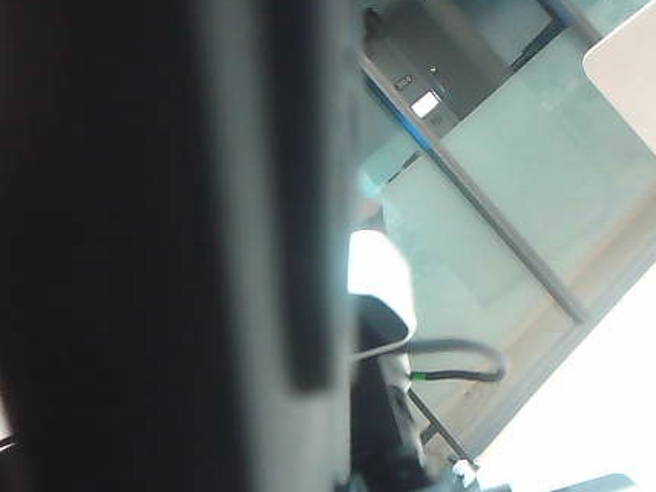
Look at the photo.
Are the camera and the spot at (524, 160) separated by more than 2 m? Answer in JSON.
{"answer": true}
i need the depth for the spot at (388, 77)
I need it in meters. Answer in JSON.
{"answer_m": 3.79}
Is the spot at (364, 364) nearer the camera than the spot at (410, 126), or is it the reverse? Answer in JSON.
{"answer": "spot at (364, 364)"}
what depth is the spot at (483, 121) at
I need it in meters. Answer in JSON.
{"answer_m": 3.77}
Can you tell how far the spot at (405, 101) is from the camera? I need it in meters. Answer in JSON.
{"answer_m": 3.77}
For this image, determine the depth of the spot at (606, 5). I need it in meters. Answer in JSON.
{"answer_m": 3.81}
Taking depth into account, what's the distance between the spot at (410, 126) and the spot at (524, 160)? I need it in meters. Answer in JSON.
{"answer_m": 0.66}
